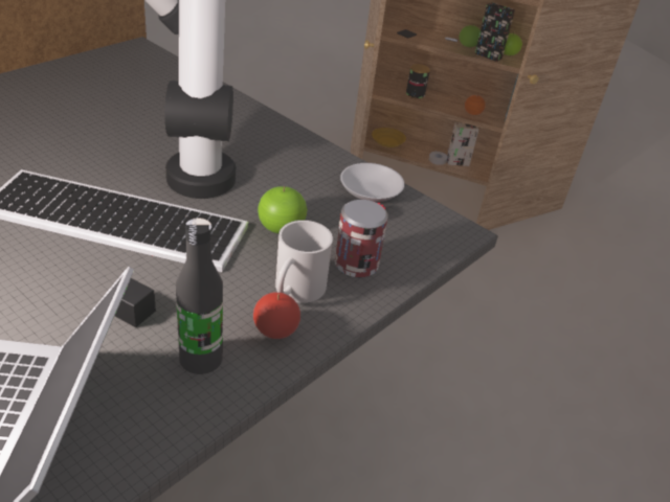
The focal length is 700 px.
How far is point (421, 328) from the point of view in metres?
2.045

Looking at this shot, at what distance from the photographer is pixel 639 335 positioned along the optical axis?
6.968ft

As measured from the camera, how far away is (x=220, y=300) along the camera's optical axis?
0.898m

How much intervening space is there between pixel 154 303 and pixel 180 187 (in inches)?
11.99

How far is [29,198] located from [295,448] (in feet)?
2.806

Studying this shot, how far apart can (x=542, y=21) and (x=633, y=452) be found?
1180mm

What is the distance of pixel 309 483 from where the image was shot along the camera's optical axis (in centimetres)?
160.9

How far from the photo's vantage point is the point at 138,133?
1.434 meters

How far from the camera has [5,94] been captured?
4.927 feet

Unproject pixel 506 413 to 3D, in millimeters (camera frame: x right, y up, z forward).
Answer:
(444, -422, 1833)

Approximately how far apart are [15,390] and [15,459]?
0.149 metres

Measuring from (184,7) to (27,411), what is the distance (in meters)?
0.667

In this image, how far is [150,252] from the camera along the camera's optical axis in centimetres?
113.5

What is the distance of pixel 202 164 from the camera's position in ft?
4.134

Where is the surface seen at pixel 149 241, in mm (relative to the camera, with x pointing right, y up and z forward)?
(-303, 16, 1141)

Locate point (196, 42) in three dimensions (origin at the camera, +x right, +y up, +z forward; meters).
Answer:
(-0.228, 0.343, 1.151)

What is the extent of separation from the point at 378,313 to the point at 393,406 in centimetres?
78.7

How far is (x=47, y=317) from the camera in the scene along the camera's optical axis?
100.9cm
